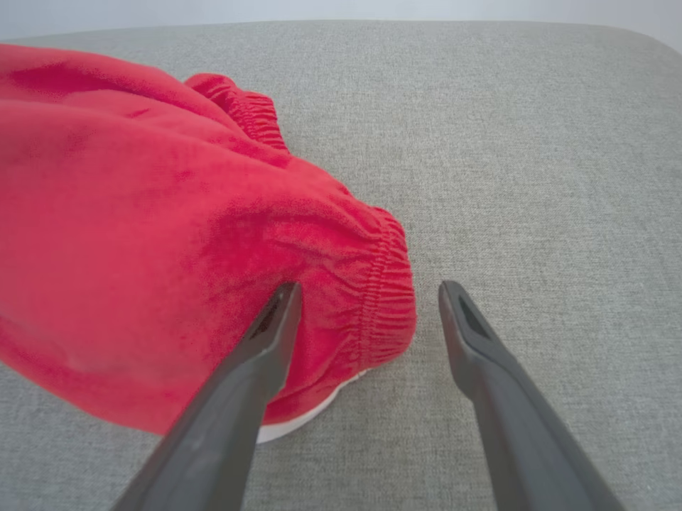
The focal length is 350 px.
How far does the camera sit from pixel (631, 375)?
Approx. 4.8in.
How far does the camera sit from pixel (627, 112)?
Approx. 8.1in.
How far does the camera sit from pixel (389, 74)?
Approx. 9.1in.
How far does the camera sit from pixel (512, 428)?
Approx. 2.4in.
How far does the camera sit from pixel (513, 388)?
Approx. 2.7in.
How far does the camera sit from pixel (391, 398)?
Approx. 4.9in.
